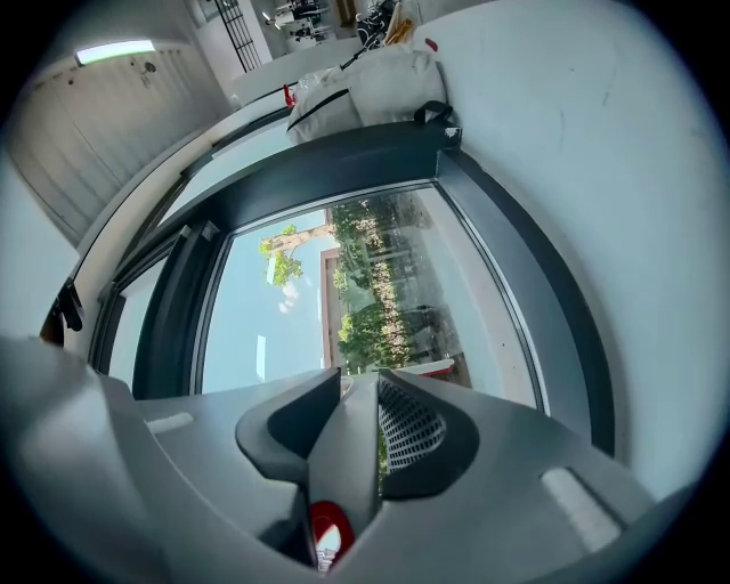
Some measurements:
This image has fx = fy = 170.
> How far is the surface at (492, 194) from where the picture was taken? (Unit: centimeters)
approximately 20.8 cm
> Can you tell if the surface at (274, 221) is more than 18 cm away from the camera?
yes
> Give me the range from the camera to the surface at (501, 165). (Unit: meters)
approximately 0.203 m
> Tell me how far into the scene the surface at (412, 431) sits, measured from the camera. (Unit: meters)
approximately 0.068 m
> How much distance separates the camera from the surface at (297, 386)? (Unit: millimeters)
approximately 75 mm
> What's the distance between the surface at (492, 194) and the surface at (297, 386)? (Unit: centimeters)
approximately 32.7 cm
